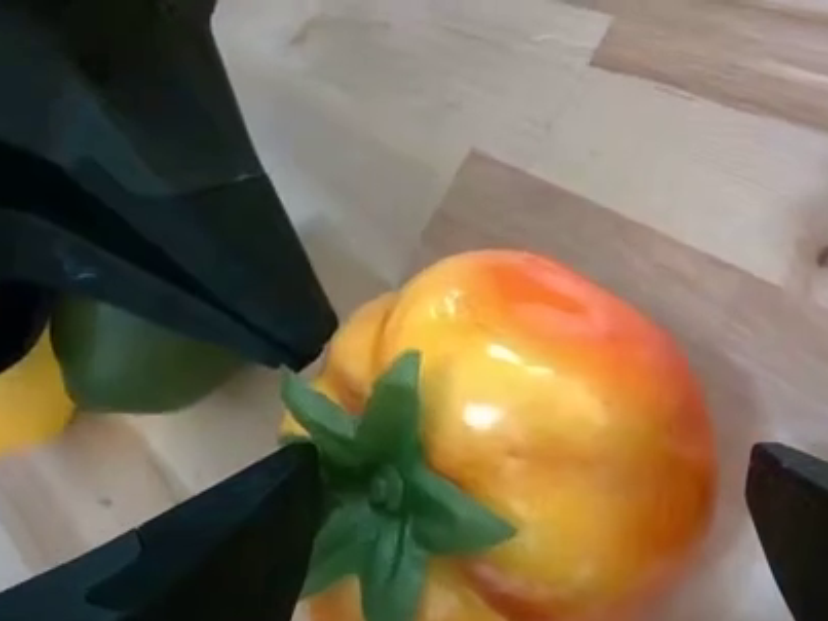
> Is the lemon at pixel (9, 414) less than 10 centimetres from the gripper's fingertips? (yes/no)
no
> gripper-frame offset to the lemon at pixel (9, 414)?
left 16.6 centimetres / down 3.4 centimetres / forward 9.9 centimetres
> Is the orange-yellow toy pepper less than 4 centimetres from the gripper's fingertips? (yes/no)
yes
